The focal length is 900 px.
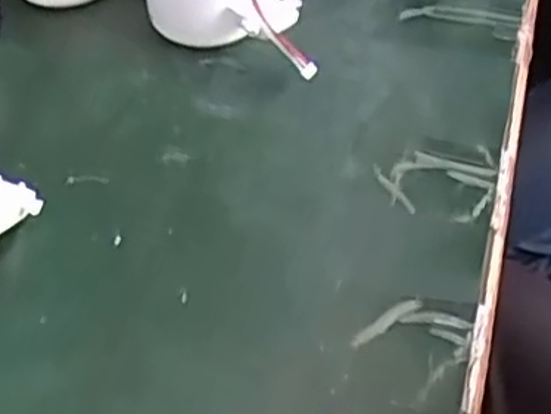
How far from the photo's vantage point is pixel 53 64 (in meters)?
0.431

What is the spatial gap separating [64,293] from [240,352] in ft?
0.232

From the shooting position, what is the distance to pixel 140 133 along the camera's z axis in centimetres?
39.0

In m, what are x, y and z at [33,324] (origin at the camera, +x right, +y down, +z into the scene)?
(-0.088, 0.043, 0.324)

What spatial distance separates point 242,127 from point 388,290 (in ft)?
0.337

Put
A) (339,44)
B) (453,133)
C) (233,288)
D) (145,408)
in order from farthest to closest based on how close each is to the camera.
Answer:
(339,44)
(453,133)
(233,288)
(145,408)

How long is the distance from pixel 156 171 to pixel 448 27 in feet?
0.539

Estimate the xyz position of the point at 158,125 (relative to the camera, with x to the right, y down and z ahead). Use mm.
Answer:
(-51, -35, 389)

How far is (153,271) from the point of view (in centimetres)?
34.2

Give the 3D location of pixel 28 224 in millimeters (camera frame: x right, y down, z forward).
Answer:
(-97, 7, 350)

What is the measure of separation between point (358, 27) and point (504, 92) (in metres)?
0.080

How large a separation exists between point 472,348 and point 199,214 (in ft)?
0.385

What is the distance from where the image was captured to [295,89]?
0.398 metres

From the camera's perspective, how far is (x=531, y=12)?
0.438 metres

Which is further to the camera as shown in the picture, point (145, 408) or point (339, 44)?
point (339, 44)

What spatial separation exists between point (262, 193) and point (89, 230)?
2.82 inches

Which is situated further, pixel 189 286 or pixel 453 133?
pixel 453 133

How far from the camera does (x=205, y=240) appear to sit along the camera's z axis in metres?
0.352

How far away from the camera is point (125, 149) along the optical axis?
1.273 ft

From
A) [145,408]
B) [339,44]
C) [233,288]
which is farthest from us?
[339,44]

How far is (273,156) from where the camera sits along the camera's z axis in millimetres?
378

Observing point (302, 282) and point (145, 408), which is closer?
point (145, 408)

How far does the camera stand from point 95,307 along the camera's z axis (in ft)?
1.084
